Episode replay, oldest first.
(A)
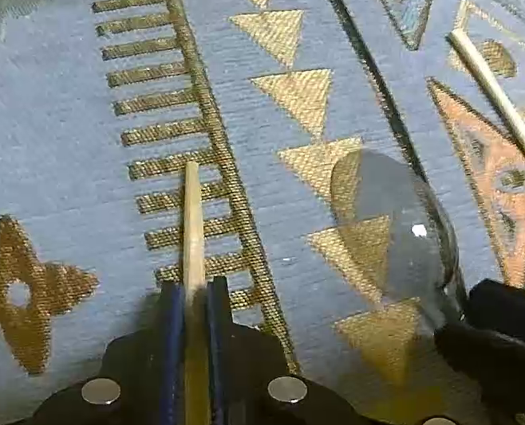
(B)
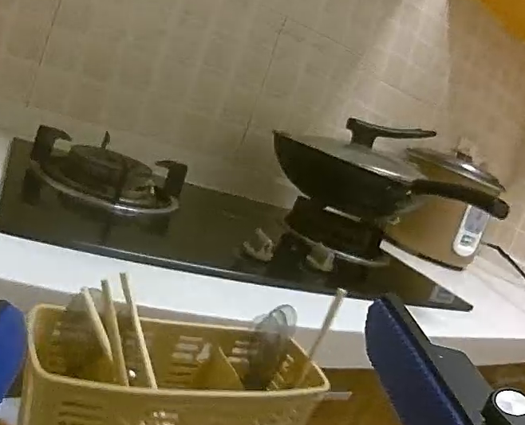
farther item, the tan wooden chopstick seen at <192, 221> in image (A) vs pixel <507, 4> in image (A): pixel <507, 4> in image (A)
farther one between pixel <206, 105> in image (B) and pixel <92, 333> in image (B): pixel <206, 105> in image (B)
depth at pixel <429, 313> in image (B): 66 cm
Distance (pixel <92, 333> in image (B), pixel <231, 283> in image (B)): 25 cm
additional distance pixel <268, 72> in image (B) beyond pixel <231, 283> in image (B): 48 cm
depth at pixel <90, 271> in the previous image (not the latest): 13 cm
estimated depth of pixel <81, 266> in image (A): 13 cm
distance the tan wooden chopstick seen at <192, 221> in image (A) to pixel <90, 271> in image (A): 3 cm
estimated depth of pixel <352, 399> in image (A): 13 cm
